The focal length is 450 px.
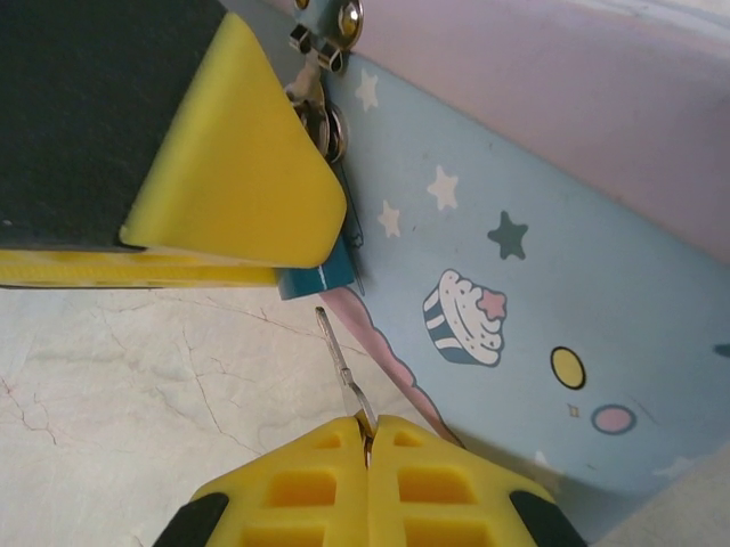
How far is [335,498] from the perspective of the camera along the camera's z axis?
6.3cm

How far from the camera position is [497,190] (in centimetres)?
6.5

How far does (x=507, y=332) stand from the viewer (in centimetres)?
6.7

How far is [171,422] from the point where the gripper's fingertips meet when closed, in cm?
13.3

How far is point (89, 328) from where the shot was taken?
23.7 cm

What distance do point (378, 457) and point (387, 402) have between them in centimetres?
9.8

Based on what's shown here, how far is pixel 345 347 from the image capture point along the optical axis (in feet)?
0.61

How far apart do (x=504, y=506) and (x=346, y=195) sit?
0.197 feet

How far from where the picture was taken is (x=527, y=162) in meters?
0.06

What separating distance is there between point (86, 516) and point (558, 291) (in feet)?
0.69

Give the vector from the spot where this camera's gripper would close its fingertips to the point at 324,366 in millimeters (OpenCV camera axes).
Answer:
(-16, 3, 92)

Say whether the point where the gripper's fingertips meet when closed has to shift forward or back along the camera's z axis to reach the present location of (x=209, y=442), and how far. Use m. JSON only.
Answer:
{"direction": "forward", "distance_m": 0.091}

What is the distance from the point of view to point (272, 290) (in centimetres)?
21.2

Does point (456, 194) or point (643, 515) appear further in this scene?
point (643, 515)

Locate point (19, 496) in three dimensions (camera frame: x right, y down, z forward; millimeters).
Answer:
(-151, 99, 198)

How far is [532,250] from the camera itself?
0.208 ft

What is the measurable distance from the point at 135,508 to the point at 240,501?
0.495 feet

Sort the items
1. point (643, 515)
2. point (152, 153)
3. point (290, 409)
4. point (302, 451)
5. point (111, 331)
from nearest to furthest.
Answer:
point (152, 153) < point (302, 451) < point (643, 515) < point (290, 409) < point (111, 331)

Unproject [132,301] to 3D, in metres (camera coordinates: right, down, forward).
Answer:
(-0.120, 0.014, 0.237)

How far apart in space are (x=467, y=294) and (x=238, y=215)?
0.04 metres

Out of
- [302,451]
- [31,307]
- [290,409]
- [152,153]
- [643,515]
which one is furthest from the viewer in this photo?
[31,307]

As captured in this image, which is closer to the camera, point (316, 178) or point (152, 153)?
point (152, 153)

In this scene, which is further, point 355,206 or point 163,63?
point 355,206

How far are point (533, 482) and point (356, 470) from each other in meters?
0.03

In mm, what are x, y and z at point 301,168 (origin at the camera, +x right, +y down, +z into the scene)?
(-10, -18, 74)

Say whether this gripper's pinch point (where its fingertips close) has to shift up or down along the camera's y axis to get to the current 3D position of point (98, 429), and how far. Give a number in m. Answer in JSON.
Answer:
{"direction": "down", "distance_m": 0.035}

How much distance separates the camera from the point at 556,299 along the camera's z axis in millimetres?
62
